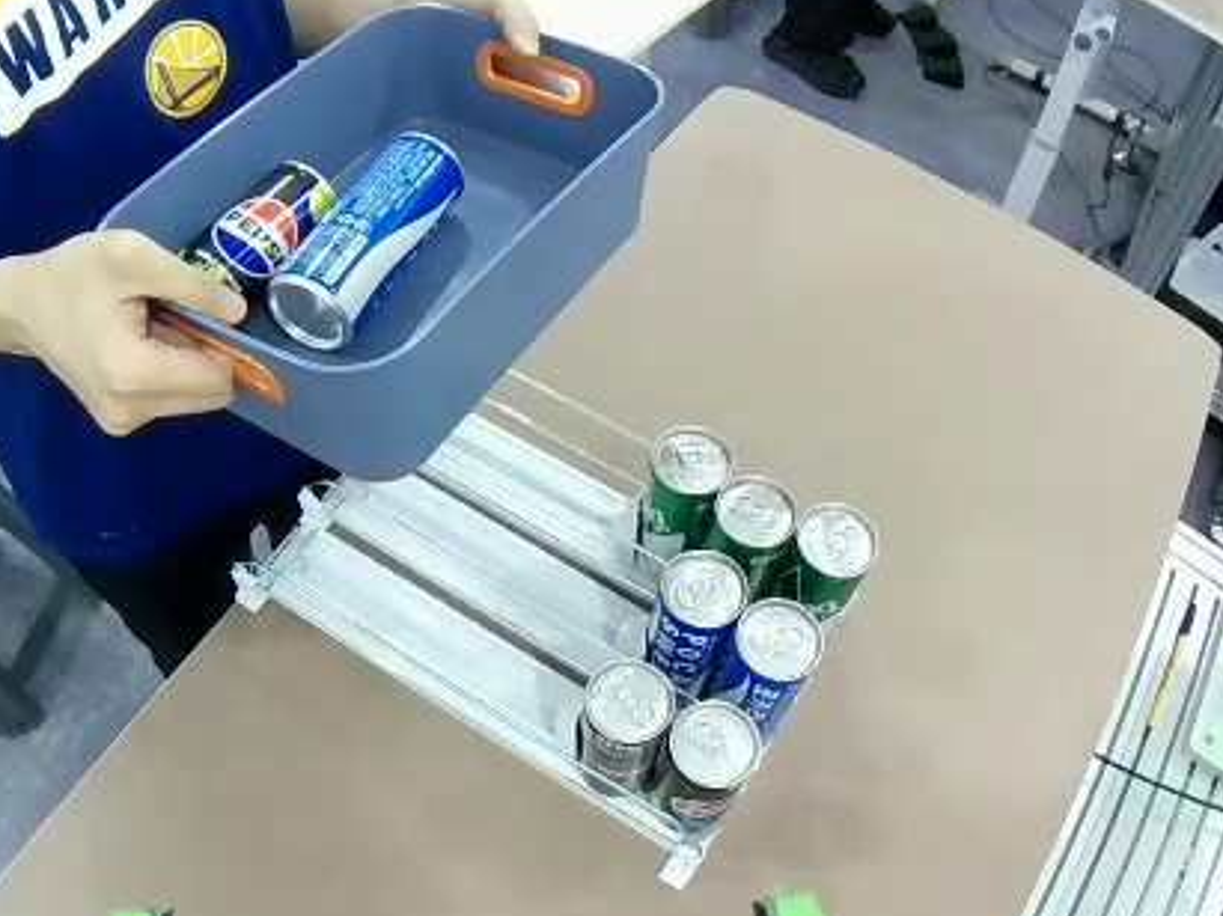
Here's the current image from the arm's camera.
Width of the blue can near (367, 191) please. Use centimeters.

I'd put it at 4.9 cm.

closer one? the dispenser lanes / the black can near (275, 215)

The black can, I think.

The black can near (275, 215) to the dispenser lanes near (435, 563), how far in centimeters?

Looks like 31.4 cm.

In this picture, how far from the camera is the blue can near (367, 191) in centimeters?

The camera is 54.0 cm from the blue can near (367, 191).

